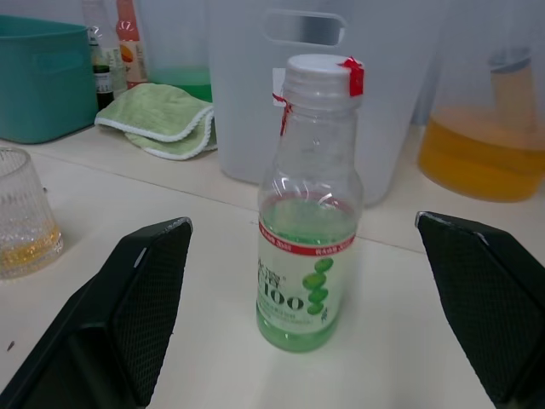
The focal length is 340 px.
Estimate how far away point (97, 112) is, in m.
0.577
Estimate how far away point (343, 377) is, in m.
0.231
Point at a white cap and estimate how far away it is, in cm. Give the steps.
Pixel: (317, 83)
Edge pixels: (284, 82), (349, 82)
Apparent size = 349 - 284 = 65 px
Actual size ≈ 3.1 cm
Depth = focal length · actual size / apparent size = 340 · 3.1 / 65 = 16.2 cm
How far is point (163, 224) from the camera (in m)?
0.091
